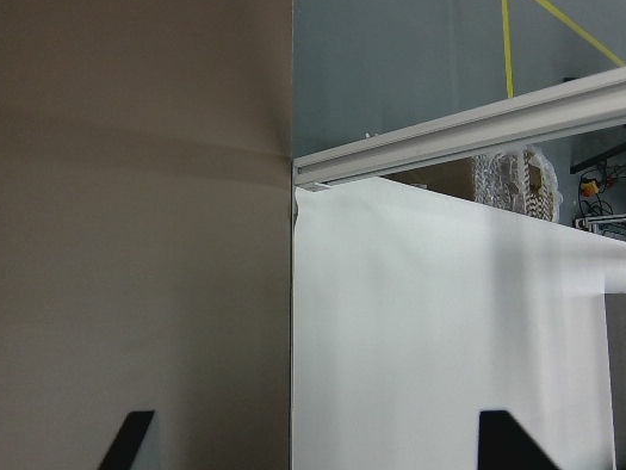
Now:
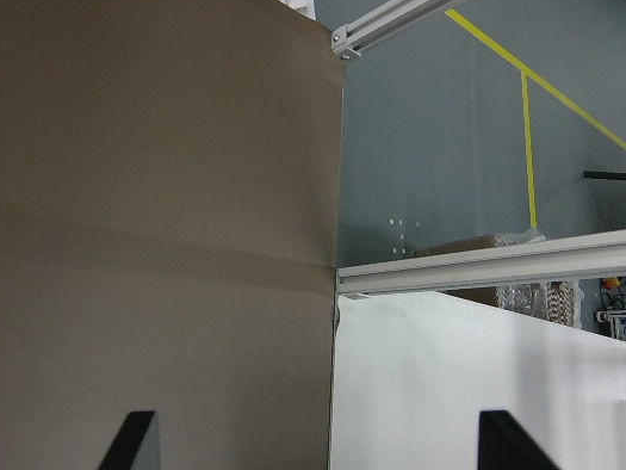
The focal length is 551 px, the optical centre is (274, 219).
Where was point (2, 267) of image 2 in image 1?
out of view
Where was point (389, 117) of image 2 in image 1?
[360, 23]
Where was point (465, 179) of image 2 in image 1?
[442, 88]
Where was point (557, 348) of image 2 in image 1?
[534, 243]
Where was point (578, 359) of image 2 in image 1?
[556, 255]
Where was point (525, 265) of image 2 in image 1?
[494, 126]
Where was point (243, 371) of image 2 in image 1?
[188, 269]
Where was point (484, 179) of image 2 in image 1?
[462, 88]
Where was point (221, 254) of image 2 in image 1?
[154, 141]
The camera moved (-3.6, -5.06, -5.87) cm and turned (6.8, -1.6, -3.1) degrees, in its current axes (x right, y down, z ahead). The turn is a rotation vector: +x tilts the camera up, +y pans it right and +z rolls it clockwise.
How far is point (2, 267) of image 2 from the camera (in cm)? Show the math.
Same point in image 1: out of view, so can't triangulate
Depth by eye ≈ 42.1 cm
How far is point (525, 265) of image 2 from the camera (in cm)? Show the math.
Same point in image 1: (494, 126)
Lens distortion: small
Without the rotation = (494, 126) rotated by (-6.8, 1.6, 3.1) degrees = (512, 204)
Parallax in y = 204 − 265 = -61 px
Pixels from centre = 204 − 219 = -15 px
Depth = (focal length × move down − pixels from centre × move ahead) ÷ parallax = (551 × (-5.06) − (-15) × (-5.87)) ÷ (-61) = (-2788.06 − 88.05) ÷ (-61) = -2876.11 ÷ (-61) = 47.1 cm
